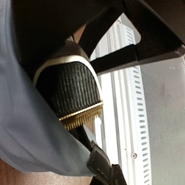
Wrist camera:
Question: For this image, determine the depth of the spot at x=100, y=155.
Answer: 7.6 centimetres.

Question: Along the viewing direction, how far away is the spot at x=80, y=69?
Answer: 7.9 centimetres.

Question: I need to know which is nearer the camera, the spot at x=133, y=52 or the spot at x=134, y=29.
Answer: The spot at x=133, y=52.

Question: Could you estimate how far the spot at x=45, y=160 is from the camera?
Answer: 6.7 centimetres.

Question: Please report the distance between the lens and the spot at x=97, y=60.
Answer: 9.9 centimetres.

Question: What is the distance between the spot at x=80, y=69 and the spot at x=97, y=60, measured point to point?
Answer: 2.4 centimetres.

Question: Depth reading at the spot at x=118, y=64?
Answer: 8.7 centimetres.

